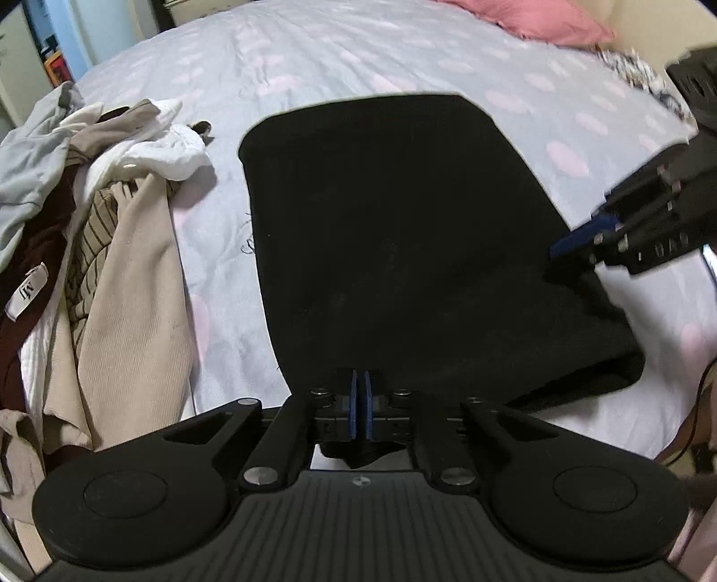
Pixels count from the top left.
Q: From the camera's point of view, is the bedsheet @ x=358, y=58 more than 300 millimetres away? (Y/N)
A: Y
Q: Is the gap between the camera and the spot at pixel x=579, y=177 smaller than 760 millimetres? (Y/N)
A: Y
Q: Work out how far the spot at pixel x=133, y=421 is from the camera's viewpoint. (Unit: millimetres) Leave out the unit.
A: 177
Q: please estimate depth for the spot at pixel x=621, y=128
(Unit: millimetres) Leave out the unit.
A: 431
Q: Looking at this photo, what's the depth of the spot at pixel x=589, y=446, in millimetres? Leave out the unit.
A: 60
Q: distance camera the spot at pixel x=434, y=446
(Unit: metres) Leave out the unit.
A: 0.071
